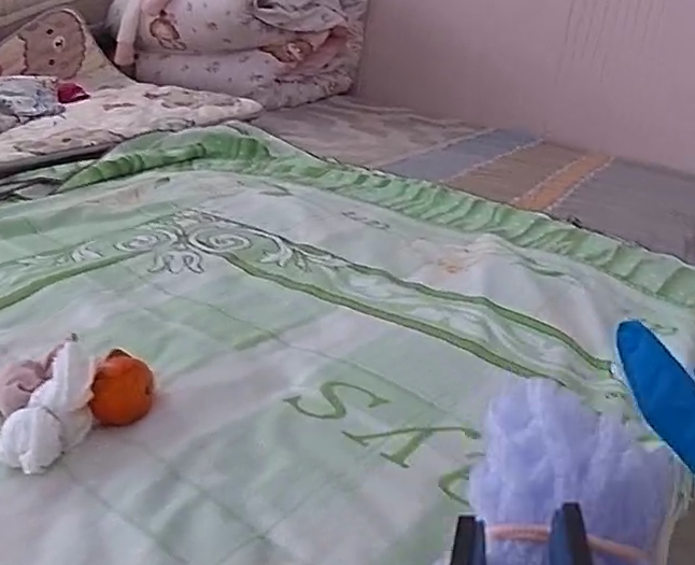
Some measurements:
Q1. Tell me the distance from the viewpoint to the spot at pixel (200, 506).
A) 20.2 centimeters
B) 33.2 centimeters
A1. B) 33.2 centimeters

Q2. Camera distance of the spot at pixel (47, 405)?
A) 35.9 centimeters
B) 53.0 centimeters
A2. A) 35.9 centimeters

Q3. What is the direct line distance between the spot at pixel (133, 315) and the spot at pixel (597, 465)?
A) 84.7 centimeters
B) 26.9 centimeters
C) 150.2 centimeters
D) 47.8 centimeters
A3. D) 47.8 centimeters

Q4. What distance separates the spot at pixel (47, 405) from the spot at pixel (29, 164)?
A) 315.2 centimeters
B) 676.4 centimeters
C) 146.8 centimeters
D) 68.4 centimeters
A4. D) 68.4 centimeters

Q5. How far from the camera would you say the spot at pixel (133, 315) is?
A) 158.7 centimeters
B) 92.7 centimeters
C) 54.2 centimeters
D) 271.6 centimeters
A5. C) 54.2 centimeters

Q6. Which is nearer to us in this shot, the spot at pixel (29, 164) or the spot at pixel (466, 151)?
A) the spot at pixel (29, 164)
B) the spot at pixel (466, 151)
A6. A) the spot at pixel (29, 164)

